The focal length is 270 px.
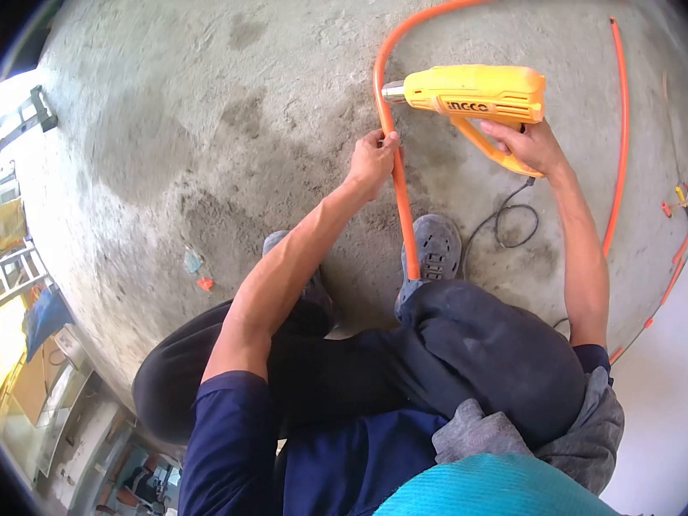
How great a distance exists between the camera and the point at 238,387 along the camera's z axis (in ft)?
0.699

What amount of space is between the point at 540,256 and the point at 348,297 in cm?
48.9

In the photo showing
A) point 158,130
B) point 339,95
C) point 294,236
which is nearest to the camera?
point 294,236

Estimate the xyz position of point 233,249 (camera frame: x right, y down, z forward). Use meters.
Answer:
(-0.271, -0.022, 0.610)

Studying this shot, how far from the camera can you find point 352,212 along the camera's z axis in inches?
14.01

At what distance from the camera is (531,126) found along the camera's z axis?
0.799 ft

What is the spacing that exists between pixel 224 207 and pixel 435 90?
0.503 meters

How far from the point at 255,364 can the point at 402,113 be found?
464 mm

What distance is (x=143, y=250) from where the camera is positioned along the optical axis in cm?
68.1

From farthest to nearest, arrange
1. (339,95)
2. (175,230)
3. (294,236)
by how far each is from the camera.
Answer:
(175,230) → (339,95) → (294,236)

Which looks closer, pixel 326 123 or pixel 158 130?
pixel 326 123

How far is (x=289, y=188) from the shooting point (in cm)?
52.7

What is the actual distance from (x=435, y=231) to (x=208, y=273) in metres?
0.587

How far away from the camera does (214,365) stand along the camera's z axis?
0.825 feet

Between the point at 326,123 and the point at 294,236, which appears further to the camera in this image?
the point at 326,123

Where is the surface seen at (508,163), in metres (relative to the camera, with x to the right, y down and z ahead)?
(0.261, -0.155, 0.344)

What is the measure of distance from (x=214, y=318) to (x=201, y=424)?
0.677ft

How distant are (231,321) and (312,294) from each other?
0.278m

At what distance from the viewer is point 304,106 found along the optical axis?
44.9 centimetres

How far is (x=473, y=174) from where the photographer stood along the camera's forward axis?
46.5 centimetres

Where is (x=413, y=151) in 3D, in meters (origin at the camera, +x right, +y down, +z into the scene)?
(0.129, -0.203, 0.460)

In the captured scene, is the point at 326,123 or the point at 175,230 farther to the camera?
the point at 175,230

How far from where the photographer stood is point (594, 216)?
0.444 m
